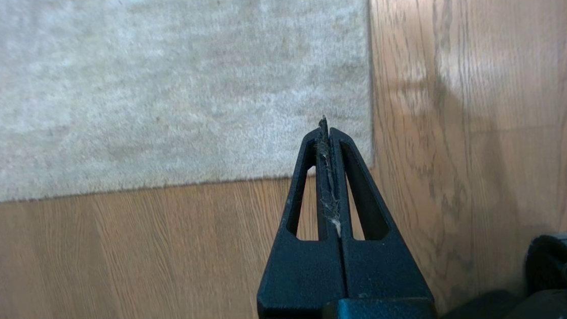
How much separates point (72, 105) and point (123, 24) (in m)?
0.16

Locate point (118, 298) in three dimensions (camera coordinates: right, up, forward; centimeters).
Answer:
(-30.6, -26.0, 62.3)

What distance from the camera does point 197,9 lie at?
502 mm

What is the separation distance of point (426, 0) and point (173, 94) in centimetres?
40.9

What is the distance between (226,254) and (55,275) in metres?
0.34

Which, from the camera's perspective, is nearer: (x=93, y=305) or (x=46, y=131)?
(x=46, y=131)

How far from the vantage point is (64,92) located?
0.56 m

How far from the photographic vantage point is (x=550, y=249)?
45.2 cm

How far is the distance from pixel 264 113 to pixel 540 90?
41.7 cm

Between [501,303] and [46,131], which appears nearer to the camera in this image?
[501,303]

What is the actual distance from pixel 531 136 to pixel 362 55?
28.8cm

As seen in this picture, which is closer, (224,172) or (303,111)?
(303,111)

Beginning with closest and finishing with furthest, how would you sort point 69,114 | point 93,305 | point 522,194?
point 522,194 → point 69,114 → point 93,305

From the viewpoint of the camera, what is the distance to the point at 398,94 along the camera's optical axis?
1.628ft

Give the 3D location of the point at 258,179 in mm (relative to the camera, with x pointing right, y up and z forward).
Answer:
(-40, -33, 545)

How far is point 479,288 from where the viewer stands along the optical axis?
20.96 inches

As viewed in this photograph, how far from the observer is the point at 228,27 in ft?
1.64

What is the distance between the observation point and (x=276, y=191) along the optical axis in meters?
0.55

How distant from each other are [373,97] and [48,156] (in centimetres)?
55.5

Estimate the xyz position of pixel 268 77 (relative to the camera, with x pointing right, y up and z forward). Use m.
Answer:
(-0.023, 0.125, 0.504)

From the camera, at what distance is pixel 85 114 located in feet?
1.83

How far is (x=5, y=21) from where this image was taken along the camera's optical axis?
54.5 centimetres

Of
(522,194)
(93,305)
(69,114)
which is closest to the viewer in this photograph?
(522,194)
